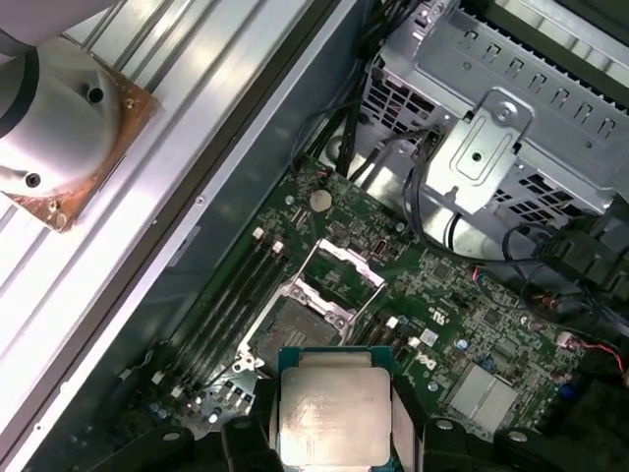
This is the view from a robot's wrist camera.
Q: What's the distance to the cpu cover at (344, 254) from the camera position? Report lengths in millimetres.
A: ~345 millimetres
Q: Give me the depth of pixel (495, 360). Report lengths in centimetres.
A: ~33.7 centimetres
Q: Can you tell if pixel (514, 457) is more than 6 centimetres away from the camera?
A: yes
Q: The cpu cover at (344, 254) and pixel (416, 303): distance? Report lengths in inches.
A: ~3.0 inches
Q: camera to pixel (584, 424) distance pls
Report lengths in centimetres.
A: ~28.8 centimetres
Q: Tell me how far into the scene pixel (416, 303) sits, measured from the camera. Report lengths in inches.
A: ~13.4 inches
